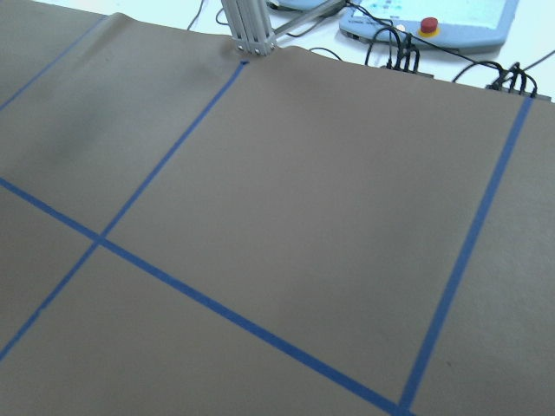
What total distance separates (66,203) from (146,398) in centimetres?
32.2

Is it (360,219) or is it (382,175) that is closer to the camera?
(360,219)

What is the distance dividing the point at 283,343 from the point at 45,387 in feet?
0.816

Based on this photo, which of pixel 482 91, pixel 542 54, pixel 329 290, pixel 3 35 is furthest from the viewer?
pixel 3 35

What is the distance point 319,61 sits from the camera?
667 mm

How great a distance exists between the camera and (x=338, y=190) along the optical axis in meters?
0.499

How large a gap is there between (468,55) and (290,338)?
2.069 ft

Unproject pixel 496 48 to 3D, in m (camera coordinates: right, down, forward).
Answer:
(0.399, -0.291, 0.732)

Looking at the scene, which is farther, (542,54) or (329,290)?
(542,54)

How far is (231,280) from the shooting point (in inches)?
17.64

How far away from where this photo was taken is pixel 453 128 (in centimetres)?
52.5

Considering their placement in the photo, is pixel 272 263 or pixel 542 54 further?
pixel 542 54

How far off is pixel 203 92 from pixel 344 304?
1.456ft

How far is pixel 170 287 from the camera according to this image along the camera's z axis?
45.7cm

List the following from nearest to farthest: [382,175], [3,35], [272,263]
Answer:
1. [272,263]
2. [382,175]
3. [3,35]

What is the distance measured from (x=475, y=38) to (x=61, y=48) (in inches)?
33.90

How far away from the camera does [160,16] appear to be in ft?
3.570

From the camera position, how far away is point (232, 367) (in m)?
0.387

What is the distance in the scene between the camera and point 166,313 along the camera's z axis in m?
0.436

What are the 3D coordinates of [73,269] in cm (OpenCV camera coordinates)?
(-25.5, 7.9, 49.7)

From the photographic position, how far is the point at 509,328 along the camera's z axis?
36.3 cm

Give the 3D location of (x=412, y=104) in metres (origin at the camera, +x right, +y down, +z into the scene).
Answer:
(0.189, -0.145, 0.567)

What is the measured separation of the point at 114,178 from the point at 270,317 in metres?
0.332
